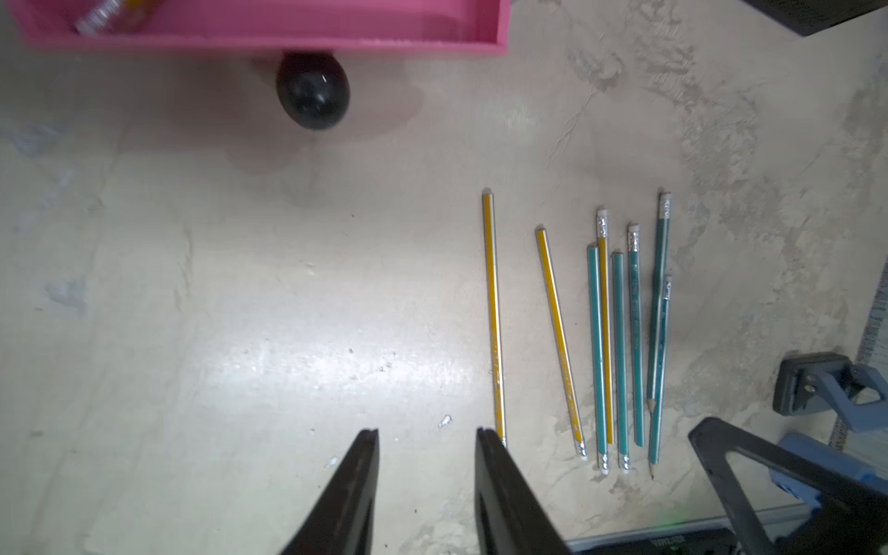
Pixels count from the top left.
How much further along its pointing direction must the tool tip go to reach the level of the yellow pencil at [541, 230]? Use cm. A rough figure will do. 15
In order to align with the yellow pencil at [541, 230], should the arm translate left or right? right
